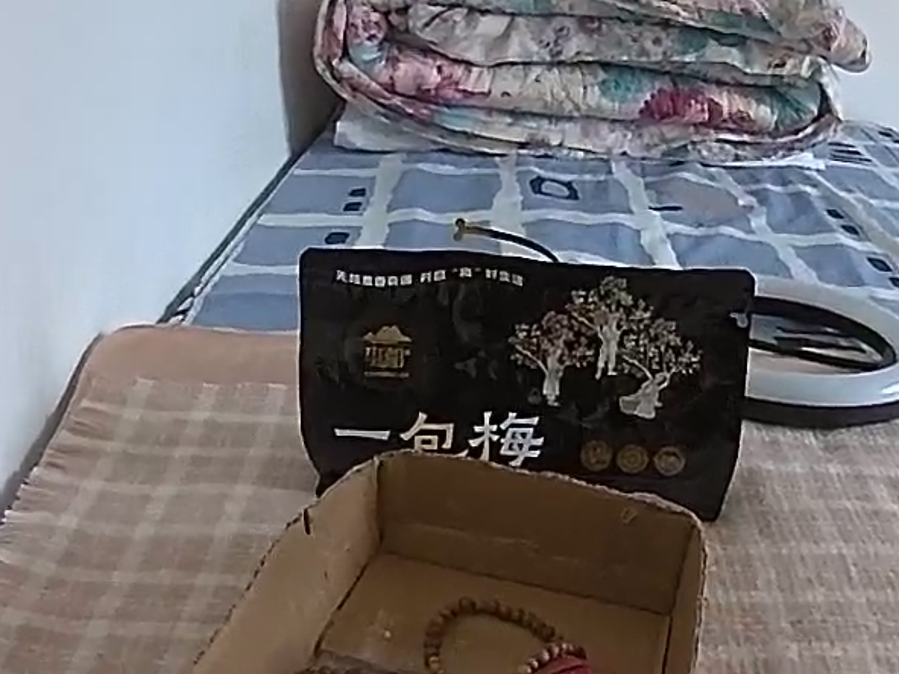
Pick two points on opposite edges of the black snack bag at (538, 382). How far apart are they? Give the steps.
Physical span ≈ 23.5 cm
Endpoints: (300, 367), (742, 395)
Span in pixels = √((742 − 300)² + (395 − 367)²) = 443 px
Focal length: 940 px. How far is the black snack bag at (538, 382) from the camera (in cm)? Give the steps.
Depth = focal length × physical span ÷ span in pixels = 940 × 23.5 ÷ 443 = 49.9 cm
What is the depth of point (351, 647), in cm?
42.2
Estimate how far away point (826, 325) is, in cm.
78.0
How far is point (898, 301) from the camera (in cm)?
86.7
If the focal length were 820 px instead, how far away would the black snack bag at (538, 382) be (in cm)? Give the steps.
Depth = focal length × physical span ÷ span in pixels = 820 × 23.5 ÷ 443 = 43.5 cm
